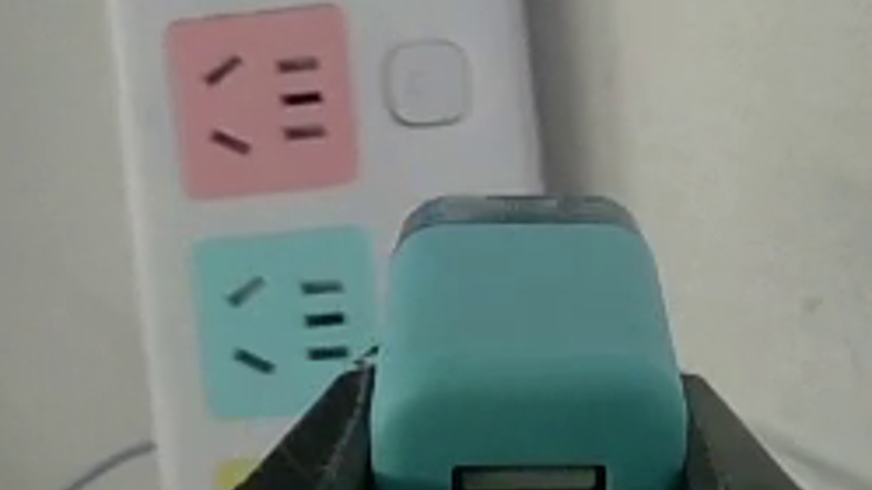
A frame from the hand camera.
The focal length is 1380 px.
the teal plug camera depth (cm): 11.3
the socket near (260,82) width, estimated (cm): 3.4
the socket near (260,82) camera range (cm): 26.1
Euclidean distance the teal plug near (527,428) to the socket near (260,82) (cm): 16.3
